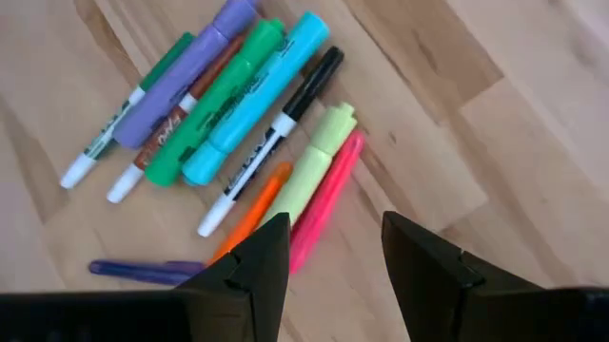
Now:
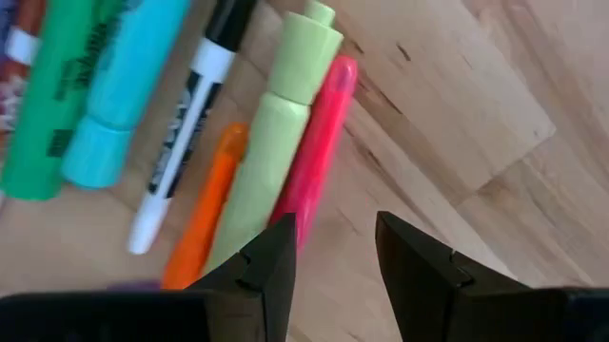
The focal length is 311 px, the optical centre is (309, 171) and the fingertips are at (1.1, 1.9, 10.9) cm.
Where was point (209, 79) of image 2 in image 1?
[279, 133]
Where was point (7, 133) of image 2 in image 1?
[158, 145]
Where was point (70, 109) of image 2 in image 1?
[200, 137]
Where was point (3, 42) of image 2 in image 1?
[180, 99]
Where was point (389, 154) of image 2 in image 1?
[378, 198]
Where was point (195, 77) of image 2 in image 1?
[271, 130]
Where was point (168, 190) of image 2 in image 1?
[236, 195]
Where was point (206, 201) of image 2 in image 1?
[256, 207]
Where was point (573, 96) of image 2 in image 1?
[498, 180]
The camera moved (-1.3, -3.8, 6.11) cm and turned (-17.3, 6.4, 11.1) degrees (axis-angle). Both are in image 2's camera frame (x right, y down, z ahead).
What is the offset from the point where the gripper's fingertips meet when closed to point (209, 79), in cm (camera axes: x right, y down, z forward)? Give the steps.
In image 1: (279, 133)
Lens distortion: small
With the camera's turn undone = (279, 133) rotated by (17.3, -6.4, -11.1) degrees = (222, 41)
Shift in y = 41 - 79 = -38 px
Pixels from centre = 41 - 171 = -130 px
Depth = (focal length · move down - pixels from centre · move ahead) / shift = (311 · (-3.8) - (-130) · 6.11) / (-38) = (-1181.8 - (-794.3)) / (-38) = -387.5 / (-38) = 10.2 cm
Right of the camera = (x - centre x) · depth / focal length = (209 - 309) · 10.2 / 311 = -3.3 cm
Down from the camera = (y - centre y) · depth / focal length = (79 - 171) · 10.2 / 311 = -3.0 cm
From the fingertips = (right, down, depth) - fingertips = (-3.3, -3.0, 10.2) - (1.1, 1.9, 10.9) = (-4.4, -4.9, -0.7) cm
Would the fingertips close on that exact spot? no
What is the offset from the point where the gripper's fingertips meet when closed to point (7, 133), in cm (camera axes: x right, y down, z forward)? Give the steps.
In image 1: (158, 145)
Lens distortion: small
With the camera's turn undone = (158, 145) rotated by (17.3, -6.4, -11.1) degrees = (89, 79)
Shift in x = 89 - 7 = 82 px
Pixels from centre = 89 - 309 = -220 px
Depth = (focal length · move right - pixels from centre · move ahead) / shift = (311 · (-1.3) - (-220) · 6.11) / 82 = (-404.3 - (-1344.2)) / 82 = 939.9 / 82 = 11.5 cm
Right of the camera = (x - centre x) · depth / focal length = (7 - 309) · 11.5 / 311 = -11.2 cm
Down from the camera = (y - centre y) · depth / focal length = (133 - 171) · 11.5 / 311 = -1.4 cm
From the fingertips = (right, down, depth) - fingertips = (-11.2, -1.4, 11.5) - (1.1, 1.9, 10.9) = (-12.3, -3.3, 0.6) cm
Would the fingertips close on that exact spot? no
